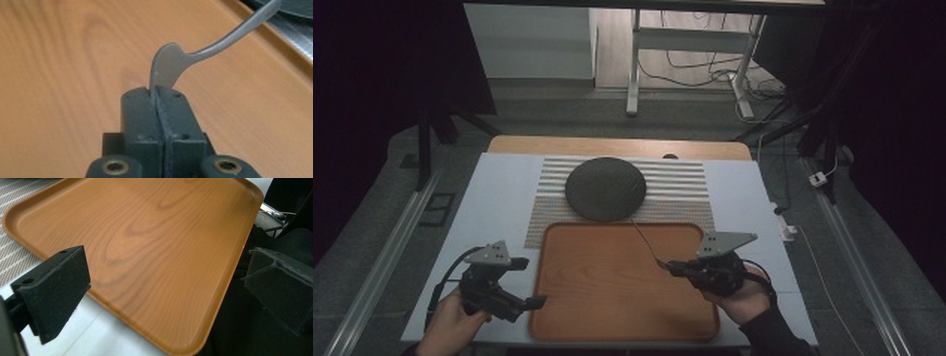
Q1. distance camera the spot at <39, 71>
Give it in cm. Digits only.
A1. 26.0

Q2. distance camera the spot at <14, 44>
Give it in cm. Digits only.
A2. 27.6

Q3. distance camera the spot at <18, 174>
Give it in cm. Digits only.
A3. 21.0

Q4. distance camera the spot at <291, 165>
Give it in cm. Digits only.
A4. 22.1

